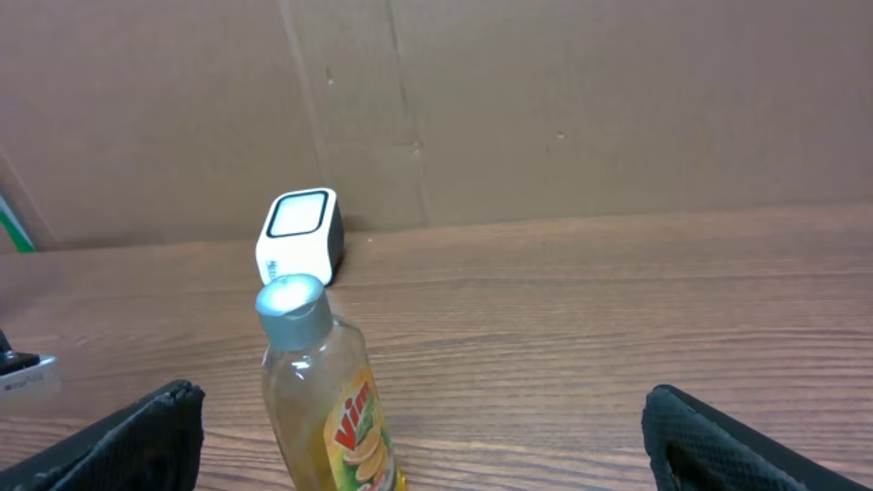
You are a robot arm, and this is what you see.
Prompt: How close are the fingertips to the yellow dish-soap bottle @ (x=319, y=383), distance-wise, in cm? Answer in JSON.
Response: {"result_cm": 13.3}

